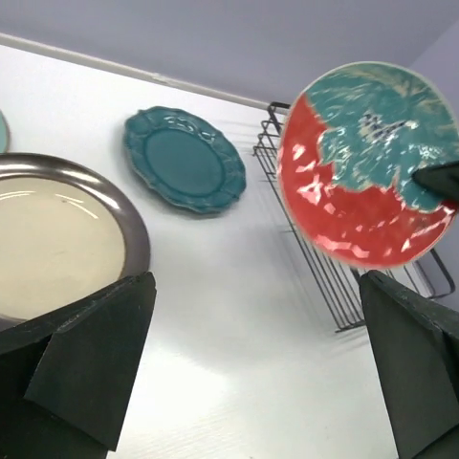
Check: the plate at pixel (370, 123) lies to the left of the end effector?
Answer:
No.
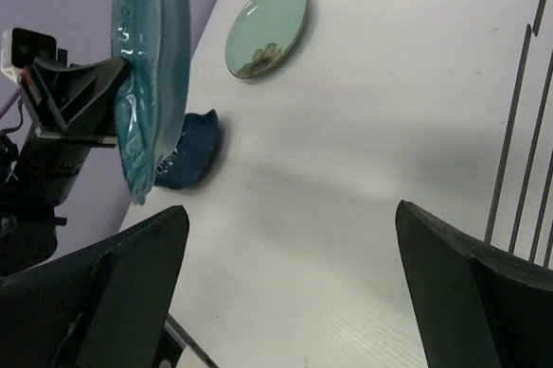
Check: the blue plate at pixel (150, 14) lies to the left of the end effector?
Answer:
Yes.
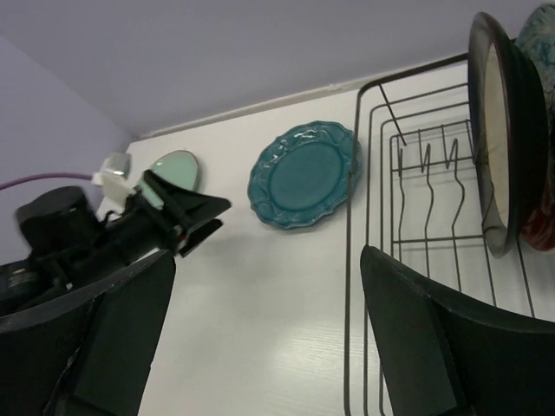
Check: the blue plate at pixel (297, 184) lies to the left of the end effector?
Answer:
No.
